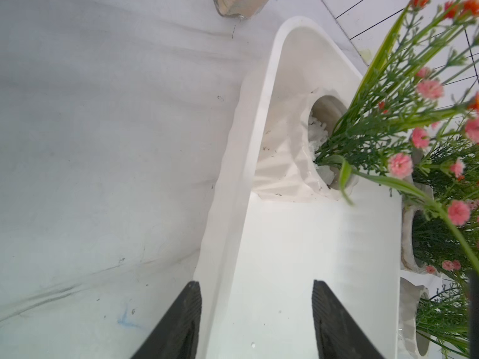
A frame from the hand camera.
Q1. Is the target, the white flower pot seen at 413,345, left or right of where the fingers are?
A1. Right.

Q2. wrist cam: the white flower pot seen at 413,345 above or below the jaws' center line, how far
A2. 20.1 centimeters down.

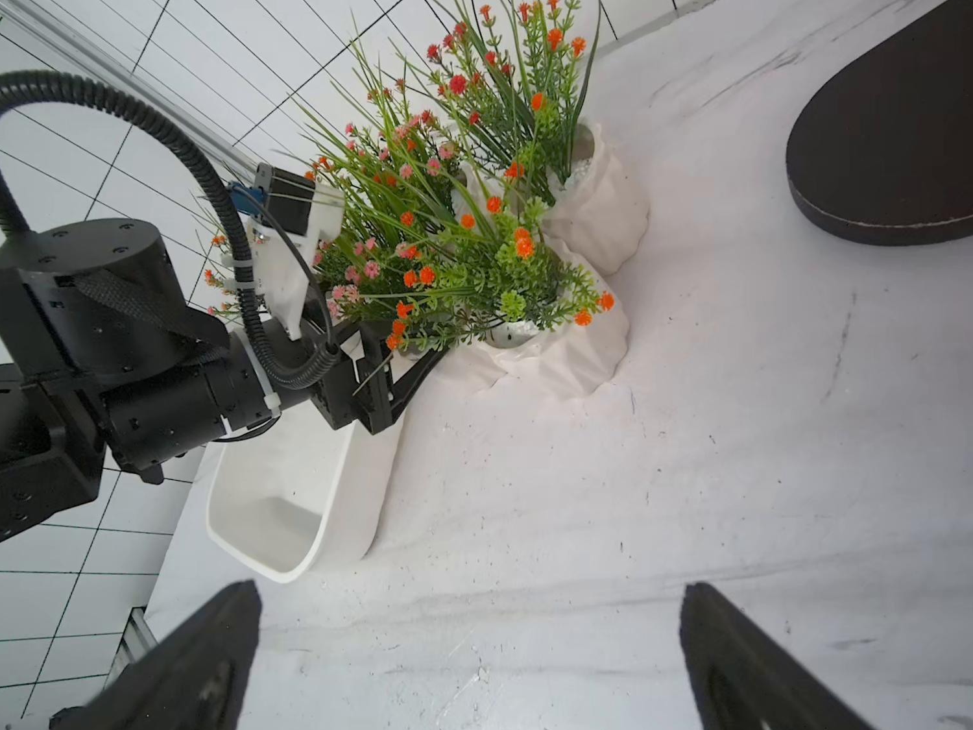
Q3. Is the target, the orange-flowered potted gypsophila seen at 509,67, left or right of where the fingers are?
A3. Right.

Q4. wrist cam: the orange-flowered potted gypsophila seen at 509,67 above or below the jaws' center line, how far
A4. 11.7 centimeters up.

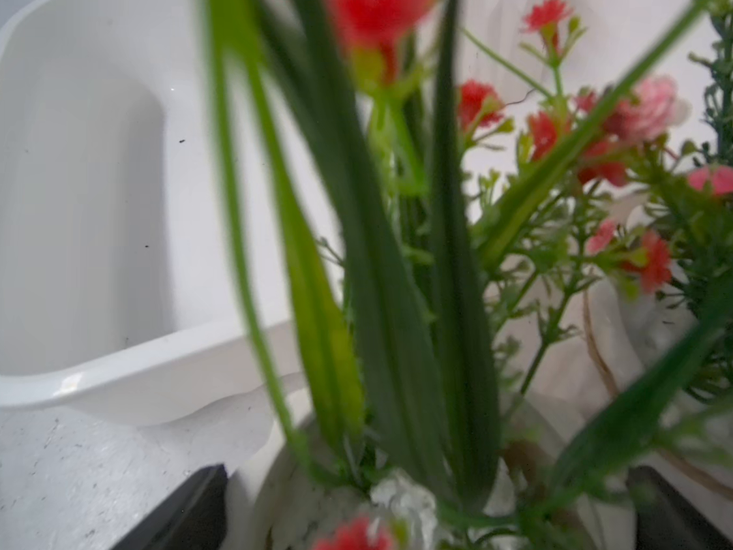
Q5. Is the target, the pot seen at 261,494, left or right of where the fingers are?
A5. Left.

